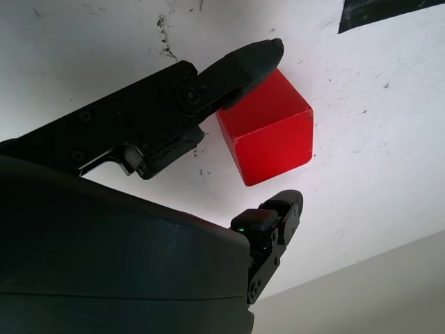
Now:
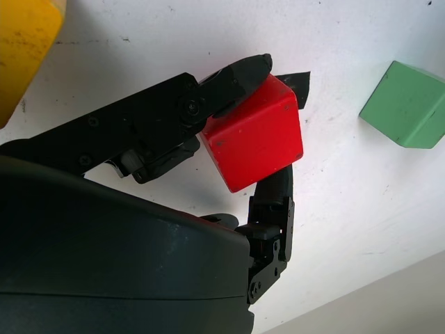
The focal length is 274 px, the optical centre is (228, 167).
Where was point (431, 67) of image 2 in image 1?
out of view
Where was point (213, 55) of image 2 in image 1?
out of view
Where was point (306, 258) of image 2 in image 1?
[397, 191]
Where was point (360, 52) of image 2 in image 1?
out of view
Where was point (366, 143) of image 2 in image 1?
out of view
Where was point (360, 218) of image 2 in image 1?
out of view
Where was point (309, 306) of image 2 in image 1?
[383, 246]
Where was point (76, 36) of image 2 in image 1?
out of view
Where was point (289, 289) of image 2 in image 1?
[372, 224]
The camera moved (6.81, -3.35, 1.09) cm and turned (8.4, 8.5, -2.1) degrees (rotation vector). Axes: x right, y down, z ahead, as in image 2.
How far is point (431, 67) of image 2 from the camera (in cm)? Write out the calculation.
Same point in image 1: out of view, so can't triangulate
Estimated depth ≈ 23.3 cm
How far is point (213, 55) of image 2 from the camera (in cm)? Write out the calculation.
Same point in image 1: out of view, so can't triangulate
Estimated depth ≈ 15.1 cm
